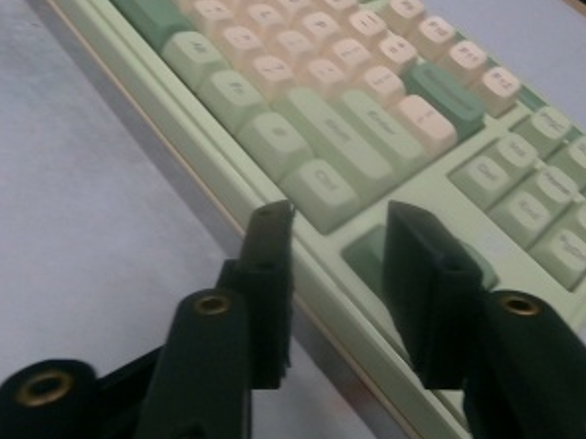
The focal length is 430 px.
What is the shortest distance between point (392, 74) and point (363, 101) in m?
0.024

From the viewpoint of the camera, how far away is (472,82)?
0.609 ft

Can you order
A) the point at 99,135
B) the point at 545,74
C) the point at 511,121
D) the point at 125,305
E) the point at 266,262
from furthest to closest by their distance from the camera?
the point at 545,74
the point at 511,121
the point at 99,135
the point at 125,305
the point at 266,262

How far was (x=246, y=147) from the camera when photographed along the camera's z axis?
14.6 centimetres

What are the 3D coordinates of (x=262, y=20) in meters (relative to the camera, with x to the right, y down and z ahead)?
(-0.012, -0.080, 0.175)

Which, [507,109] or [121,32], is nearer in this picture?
[121,32]

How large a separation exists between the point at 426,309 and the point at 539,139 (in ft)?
0.427

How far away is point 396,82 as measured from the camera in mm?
172

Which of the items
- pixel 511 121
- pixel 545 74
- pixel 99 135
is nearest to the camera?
pixel 99 135

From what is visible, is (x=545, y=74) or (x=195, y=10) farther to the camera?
(x=545, y=74)

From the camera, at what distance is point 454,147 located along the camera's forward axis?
0.167 m

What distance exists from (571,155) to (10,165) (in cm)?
20.5

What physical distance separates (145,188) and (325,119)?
0.068m

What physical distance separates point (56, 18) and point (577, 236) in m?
0.226

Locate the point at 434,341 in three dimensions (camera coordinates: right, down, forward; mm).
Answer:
(25, 22, 76)

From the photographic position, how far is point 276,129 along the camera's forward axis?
144 mm

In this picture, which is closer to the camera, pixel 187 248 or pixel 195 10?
pixel 187 248

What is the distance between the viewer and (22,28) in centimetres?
18.0

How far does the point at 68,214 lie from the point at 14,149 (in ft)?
0.106

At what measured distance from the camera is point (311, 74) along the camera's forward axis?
0.537ft

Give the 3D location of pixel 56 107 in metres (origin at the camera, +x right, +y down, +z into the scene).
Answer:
(-0.088, -0.041, 0.162)

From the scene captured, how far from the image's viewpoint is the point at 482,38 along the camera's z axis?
285 mm

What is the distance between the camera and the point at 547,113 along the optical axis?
175 millimetres
